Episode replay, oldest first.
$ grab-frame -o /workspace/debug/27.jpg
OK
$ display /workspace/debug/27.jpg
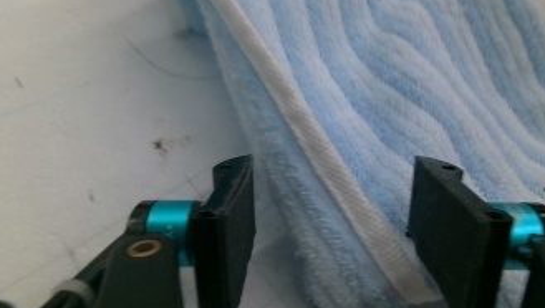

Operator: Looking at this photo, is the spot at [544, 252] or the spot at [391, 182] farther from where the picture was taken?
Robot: spot at [391, 182]
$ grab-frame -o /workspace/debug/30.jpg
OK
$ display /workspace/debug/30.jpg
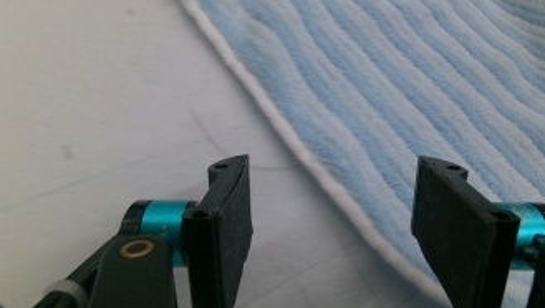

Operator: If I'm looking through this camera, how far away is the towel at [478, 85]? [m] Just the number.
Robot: 0.174
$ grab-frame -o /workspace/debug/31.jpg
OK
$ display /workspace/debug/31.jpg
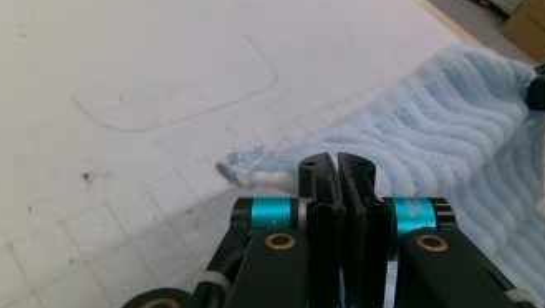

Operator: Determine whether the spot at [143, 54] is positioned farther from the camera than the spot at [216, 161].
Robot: yes
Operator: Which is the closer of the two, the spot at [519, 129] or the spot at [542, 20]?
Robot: spot at [519, 129]
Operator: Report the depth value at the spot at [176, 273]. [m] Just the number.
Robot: 0.167
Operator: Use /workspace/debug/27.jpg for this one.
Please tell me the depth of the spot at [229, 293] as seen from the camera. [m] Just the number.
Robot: 0.071
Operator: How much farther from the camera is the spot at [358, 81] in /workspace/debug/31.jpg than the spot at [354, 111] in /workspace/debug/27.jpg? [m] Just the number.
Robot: 0.186
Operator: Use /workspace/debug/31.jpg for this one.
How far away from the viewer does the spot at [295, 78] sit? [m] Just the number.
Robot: 0.295
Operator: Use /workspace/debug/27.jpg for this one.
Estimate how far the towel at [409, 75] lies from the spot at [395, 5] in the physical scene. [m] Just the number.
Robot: 0.049
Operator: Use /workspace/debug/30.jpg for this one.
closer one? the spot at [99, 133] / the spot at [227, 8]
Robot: spot at [99, 133]
